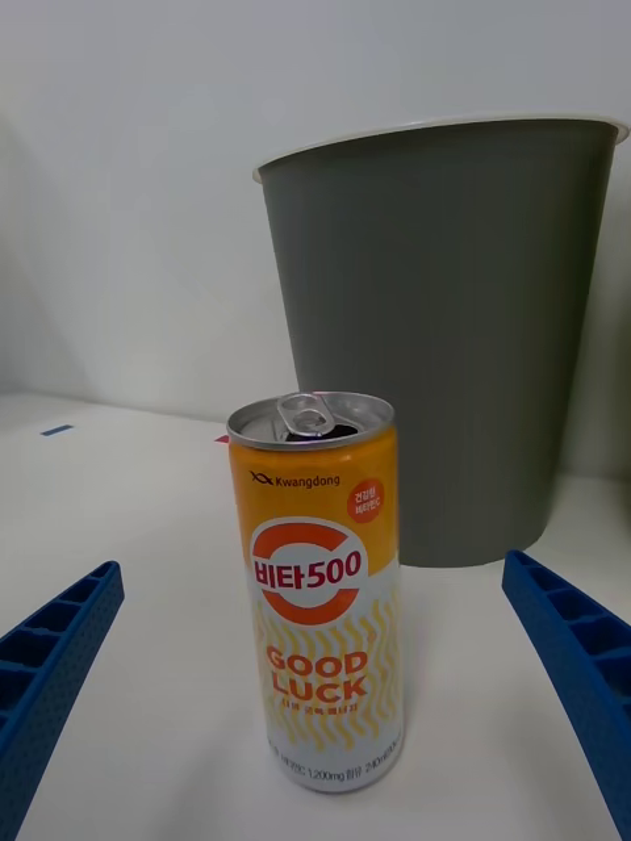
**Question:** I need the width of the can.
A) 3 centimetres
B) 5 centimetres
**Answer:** B) 5 centimetres

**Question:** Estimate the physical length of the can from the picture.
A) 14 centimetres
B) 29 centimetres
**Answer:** A) 14 centimetres

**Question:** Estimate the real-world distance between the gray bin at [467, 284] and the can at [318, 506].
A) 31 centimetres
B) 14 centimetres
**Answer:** B) 14 centimetres

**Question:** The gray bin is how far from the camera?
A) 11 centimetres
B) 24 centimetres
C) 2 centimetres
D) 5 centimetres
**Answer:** B) 24 centimetres

